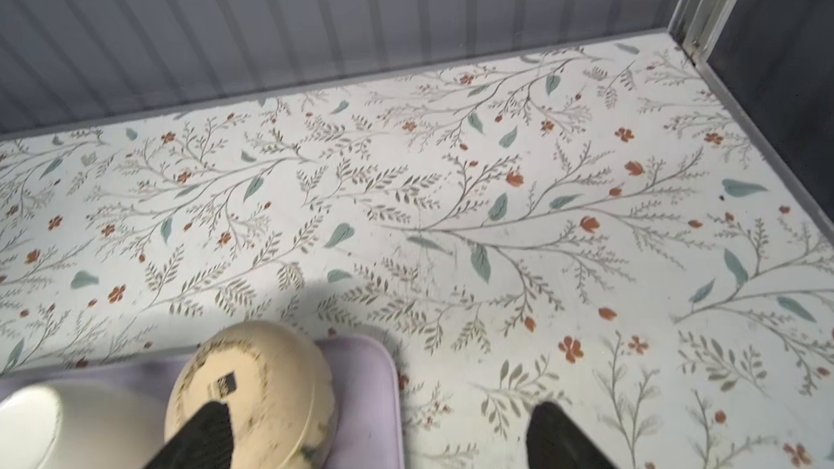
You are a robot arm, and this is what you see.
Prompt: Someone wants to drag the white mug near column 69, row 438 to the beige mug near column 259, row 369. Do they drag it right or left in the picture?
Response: right

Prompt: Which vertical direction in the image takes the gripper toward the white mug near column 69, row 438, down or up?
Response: down

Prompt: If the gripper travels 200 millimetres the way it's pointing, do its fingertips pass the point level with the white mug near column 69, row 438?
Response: yes

